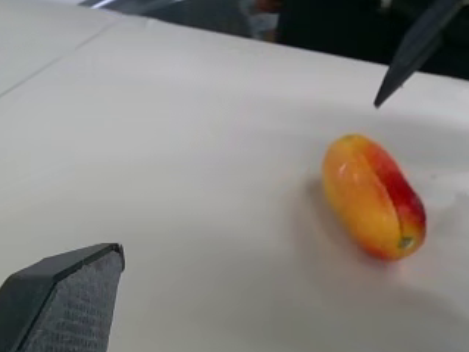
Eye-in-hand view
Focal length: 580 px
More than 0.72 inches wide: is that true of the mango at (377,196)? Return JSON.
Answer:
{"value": true}
